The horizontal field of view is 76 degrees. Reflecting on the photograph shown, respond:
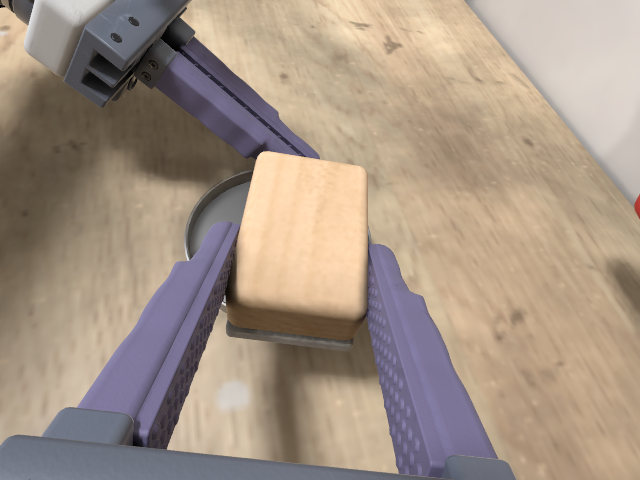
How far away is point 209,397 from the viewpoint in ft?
0.62

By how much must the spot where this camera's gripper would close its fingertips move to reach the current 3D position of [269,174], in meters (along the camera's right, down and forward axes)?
(-0.013, -0.032, 0.000)

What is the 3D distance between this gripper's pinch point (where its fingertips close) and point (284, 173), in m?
0.03

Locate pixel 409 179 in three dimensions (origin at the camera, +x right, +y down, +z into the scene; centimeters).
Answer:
(6.3, -4.3, 28.9)

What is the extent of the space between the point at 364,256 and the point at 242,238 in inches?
1.79

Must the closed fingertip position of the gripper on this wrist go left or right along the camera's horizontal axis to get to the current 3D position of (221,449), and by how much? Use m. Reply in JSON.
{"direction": "left", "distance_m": 0.035}

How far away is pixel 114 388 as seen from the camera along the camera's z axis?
0.08 meters

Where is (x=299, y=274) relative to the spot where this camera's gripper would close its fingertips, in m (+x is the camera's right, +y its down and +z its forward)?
(0.000, 0.007, -0.025)

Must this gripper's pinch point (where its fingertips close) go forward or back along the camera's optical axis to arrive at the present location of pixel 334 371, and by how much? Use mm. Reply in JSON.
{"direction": "forward", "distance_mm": 35}

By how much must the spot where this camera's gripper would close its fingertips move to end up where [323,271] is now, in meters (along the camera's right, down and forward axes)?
(0.009, 0.006, -0.023)

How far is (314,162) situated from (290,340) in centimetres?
7.5

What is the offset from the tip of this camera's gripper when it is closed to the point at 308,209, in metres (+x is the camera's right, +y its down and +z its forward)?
(0.003, -0.017, -0.007)

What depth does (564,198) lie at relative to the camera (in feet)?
0.99

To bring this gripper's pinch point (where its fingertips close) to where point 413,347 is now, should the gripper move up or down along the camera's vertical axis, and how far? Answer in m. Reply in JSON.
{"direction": "down", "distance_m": 0.023}

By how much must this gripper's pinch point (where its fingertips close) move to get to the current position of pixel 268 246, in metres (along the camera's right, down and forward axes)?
(-0.011, -0.003, -0.020)

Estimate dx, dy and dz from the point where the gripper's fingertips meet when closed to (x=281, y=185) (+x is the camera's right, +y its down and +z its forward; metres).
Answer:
(-0.008, -0.027, -0.002)

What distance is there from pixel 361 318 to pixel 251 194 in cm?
6.5

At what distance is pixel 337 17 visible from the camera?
40.6 centimetres

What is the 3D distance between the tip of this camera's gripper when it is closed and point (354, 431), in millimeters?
89

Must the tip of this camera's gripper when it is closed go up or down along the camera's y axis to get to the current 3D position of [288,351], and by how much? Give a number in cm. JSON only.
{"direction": "down", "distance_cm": 5.1}
